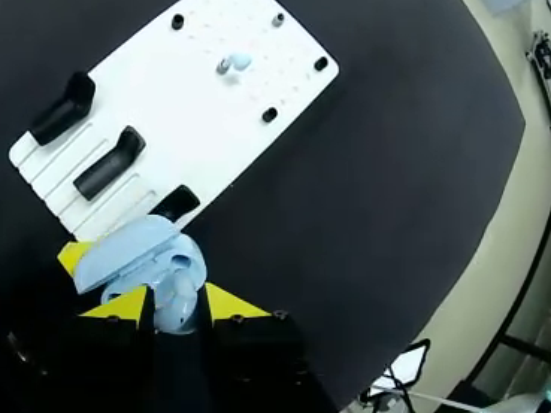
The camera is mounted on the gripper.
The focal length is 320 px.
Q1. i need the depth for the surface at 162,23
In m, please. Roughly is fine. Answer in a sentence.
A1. The distance between the camera and the surface at 162,23 comes out to 0.24 m.

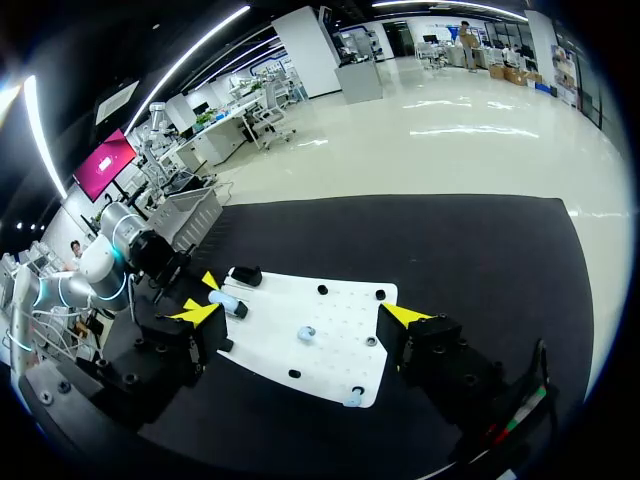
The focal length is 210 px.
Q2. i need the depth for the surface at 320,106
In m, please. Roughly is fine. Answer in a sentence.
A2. The distance between the camera and the surface at 320,106 comes out to 3.77 m.

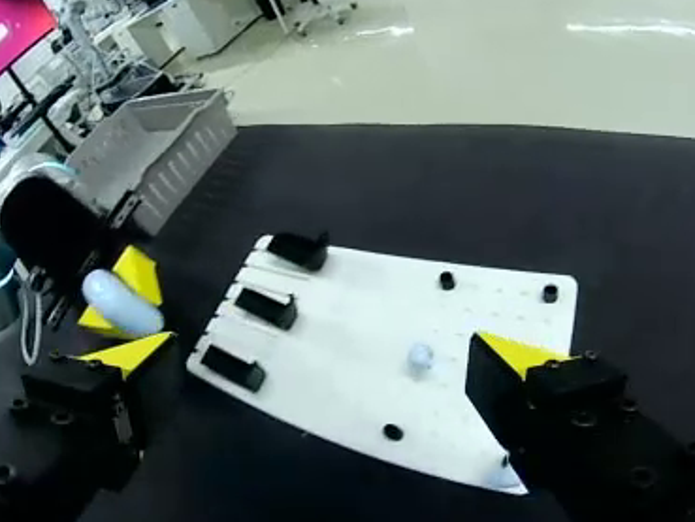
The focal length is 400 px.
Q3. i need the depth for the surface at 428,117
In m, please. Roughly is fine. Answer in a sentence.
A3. The distance between the camera and the surface at 428,117 comes out to 1.65 m.

